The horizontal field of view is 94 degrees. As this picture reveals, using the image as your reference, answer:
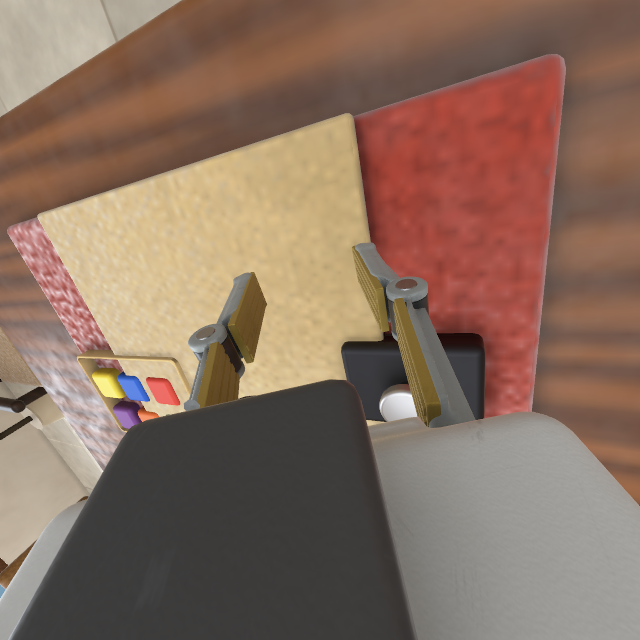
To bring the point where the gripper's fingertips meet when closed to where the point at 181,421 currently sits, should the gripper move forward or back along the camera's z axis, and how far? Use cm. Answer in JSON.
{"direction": "back", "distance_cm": 13.5}

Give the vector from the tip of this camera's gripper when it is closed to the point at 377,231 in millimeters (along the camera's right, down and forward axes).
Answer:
(53, -53, 66)

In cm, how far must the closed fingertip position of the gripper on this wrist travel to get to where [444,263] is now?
12.2

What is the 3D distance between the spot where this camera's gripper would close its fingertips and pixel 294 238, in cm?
9.6

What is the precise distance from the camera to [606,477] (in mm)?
40

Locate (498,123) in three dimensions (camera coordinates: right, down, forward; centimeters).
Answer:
(10.9, -12.1, 18.3)

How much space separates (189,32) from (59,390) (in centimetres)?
74.1

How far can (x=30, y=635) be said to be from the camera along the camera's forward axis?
23mm

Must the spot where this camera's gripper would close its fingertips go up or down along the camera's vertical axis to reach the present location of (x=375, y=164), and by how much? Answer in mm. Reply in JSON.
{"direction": "up", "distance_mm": 96}

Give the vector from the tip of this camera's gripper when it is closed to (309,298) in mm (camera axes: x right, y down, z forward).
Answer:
(-3, -2, 101)

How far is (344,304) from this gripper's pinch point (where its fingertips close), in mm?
95

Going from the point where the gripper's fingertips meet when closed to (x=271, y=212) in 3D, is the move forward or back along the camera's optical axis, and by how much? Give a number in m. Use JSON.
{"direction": "forward", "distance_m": 0.076}

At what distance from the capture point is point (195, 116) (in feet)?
0.901

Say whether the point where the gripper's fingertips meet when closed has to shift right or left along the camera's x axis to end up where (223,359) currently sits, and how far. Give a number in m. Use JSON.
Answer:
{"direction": "left", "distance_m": 0.034}

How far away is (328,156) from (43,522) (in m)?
4.838

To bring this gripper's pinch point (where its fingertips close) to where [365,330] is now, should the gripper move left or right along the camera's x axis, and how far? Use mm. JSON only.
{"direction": "right", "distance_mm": 47}

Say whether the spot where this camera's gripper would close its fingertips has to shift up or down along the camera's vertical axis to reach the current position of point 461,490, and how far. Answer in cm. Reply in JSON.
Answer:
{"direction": "down", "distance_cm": 4.2}

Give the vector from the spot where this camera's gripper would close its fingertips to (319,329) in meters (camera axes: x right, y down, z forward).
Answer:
(0.006, 0.027, 0.113)

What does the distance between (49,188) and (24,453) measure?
13.615ft

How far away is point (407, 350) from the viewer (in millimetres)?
97
